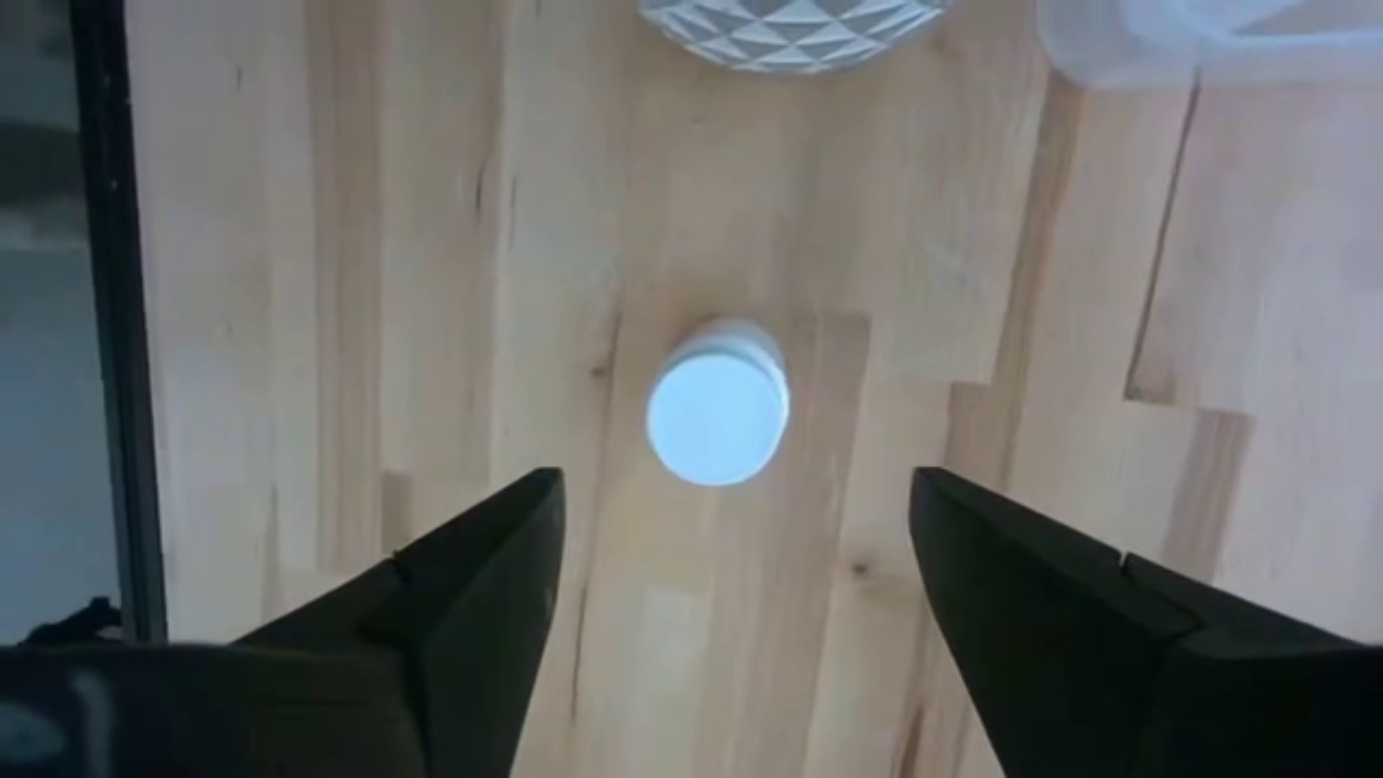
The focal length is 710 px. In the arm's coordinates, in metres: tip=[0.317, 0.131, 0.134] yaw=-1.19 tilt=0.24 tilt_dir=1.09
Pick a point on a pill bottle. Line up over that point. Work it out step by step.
Pill bottle: pixel (718, 405)
Spot straight below the gripper: (776, 409)
Error right in the image: about -0.015 m
Error up in the image: about 0.001 m
Image right, in the arm's axes = (cos(yaw), sin(yaw)) = (cos(-1.19), sin(-1.19)) = (0.372, -0.928)
Image up, in the arm's axes = (-sin(yaw), cos(yaw)) = (0.928, 0.372)
Move = error right * image right + error up * image up = -0.015 * (0.372, -0.928) + 0.001 * (0.928, 0.372) = (-0.005, 0.014) m
Target = tip + move = (0.317, 0.131) + (-0.005, 0.014) = (0.312, 0.145) m
Distance to move = sqrt((-0.005)^2 + 0.014^2) = 0.015 m
Lined up before moving (within 0.02 m)? 0.015 < 0.02, so yes
